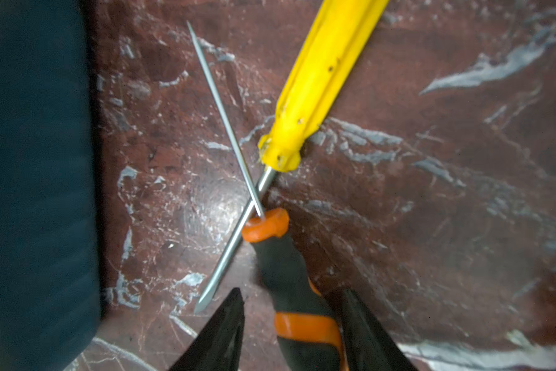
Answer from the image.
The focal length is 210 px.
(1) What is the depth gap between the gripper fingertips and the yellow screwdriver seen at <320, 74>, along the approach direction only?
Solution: 0.011 m
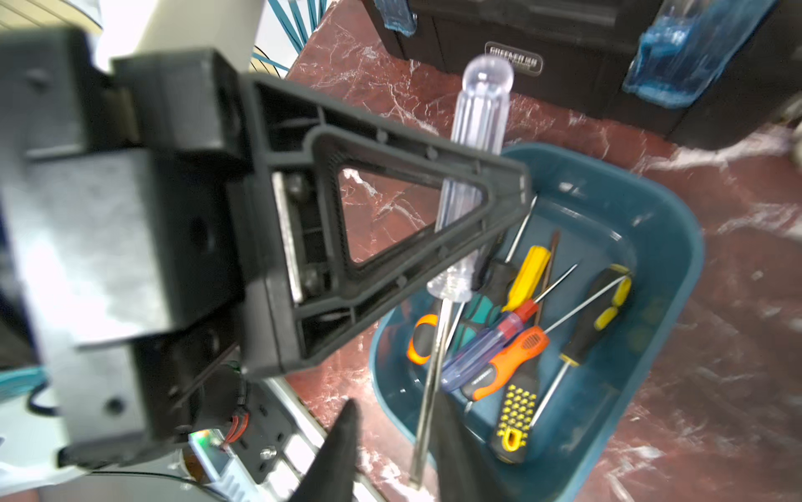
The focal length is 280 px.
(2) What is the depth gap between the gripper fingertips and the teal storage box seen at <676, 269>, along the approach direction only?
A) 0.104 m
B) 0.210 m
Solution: A
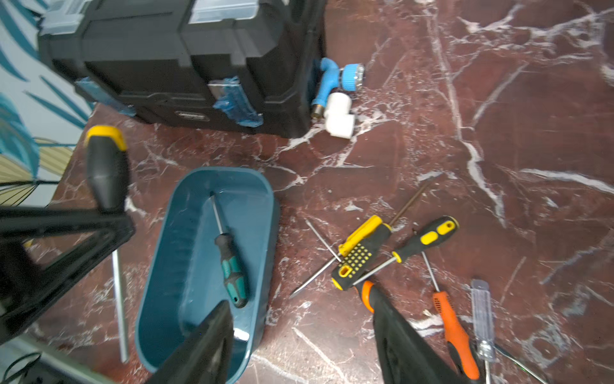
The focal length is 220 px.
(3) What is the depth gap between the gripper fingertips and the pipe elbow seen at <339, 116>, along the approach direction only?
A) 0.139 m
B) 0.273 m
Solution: B
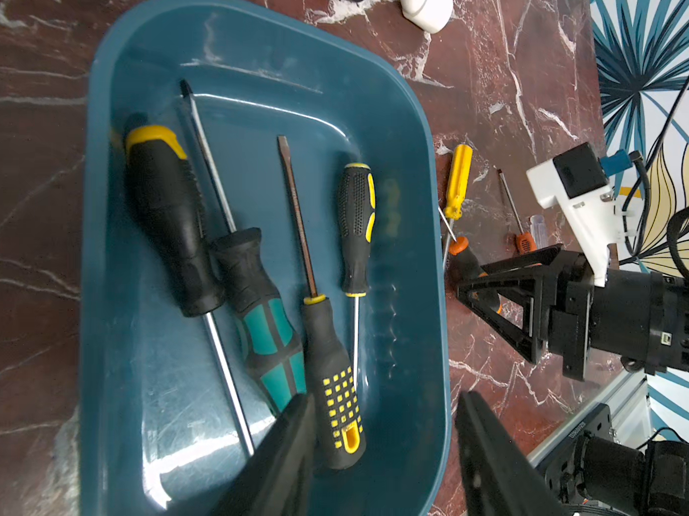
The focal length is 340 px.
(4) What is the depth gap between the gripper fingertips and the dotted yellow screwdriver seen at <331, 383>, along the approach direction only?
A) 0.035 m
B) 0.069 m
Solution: B
